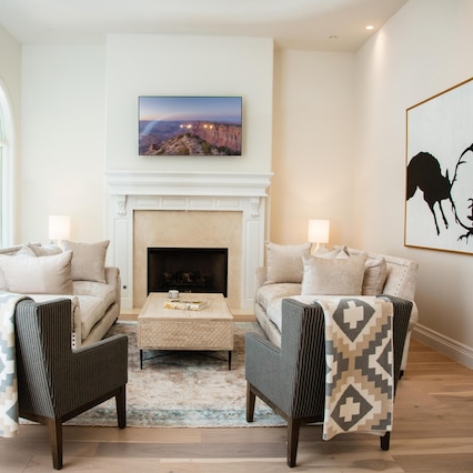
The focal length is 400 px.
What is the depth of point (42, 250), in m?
3.850
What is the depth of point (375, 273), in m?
3.342
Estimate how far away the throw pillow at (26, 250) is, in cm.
352.9
